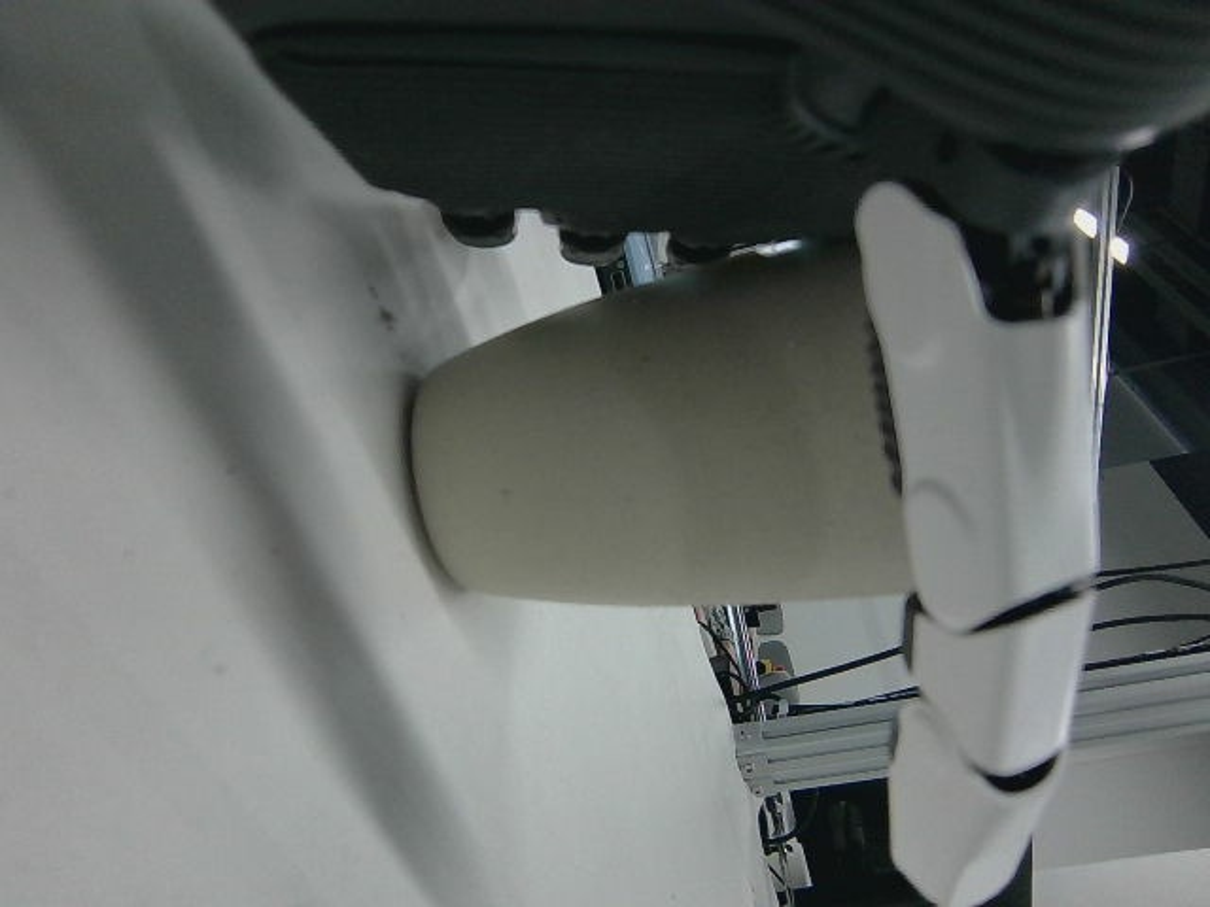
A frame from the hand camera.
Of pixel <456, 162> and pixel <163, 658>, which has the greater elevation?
It's pixel <456, 162>.
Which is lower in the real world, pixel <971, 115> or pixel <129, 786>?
Pixel <129, 786> is lower.
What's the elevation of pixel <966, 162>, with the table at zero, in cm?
It's 9.1 cm up.
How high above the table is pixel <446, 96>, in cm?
Its height is 5.0 cm.
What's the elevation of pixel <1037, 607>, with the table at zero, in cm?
It's 9.4 cm up.
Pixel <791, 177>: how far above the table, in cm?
Its height is 8.0 cm.
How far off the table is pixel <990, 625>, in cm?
It's 9.0 cm up.
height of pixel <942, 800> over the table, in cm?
It's 8.4 cm up.
